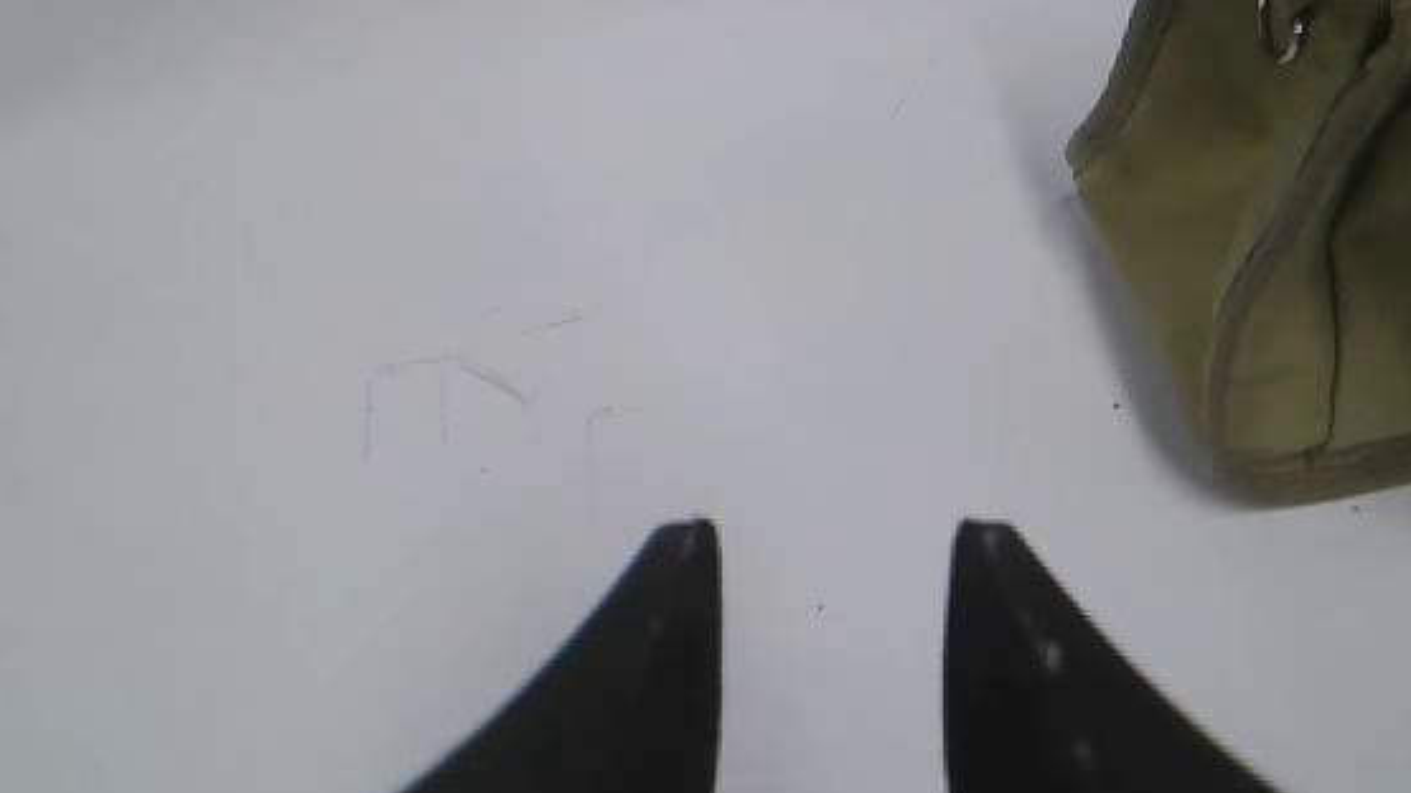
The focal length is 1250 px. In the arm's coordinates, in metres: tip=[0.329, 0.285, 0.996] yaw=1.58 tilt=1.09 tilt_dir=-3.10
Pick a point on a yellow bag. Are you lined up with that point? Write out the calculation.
Yellow bag: at (1341, 199)
Where the gripper would land if it went straight down: below the image
Error right in the image ≈ 0.125 m
Error up in the image ≈ 0.174 m
Image right, in the arm's axes = (cos(yaw), sin(yaw)) = (cos(1.58), sin(1.58)) = (-0.009, 1.000)
Image up, in the arm's axes = (-sin(yaw), cos(yaw)) = (-1.000, -0.009)
Move = error right · image right + error up · image up = 0.125 · (-0.009, 1.000) + 0.174 · (-1.000, -0.009) = (-0.175, 0.123) m
Goal = tip + move = (0.329, 0.285) + (-0.175, 0.123) = (0.154, 0.408) m
Distance to move = √((-0.175)² + 0.123²) = 0.214 m
Lined up (within 0.02 m)? 0.214 ≥ 0.02, so no
